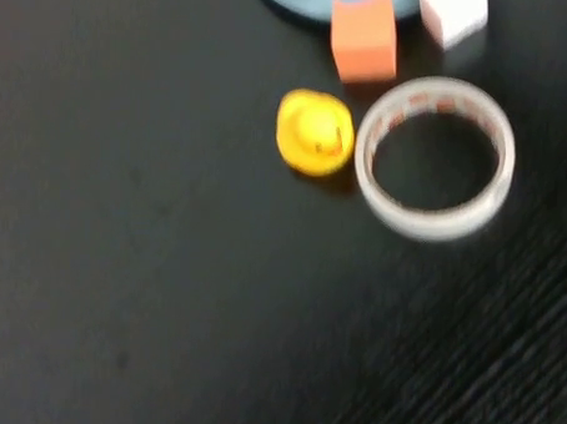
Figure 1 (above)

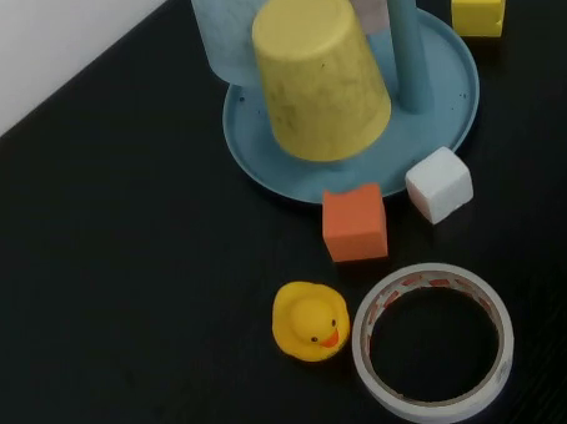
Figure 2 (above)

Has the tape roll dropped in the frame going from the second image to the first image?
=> no
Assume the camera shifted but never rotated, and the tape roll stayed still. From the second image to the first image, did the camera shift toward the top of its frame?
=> no
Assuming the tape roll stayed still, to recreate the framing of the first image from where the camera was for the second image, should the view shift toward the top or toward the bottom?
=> toward the bottom
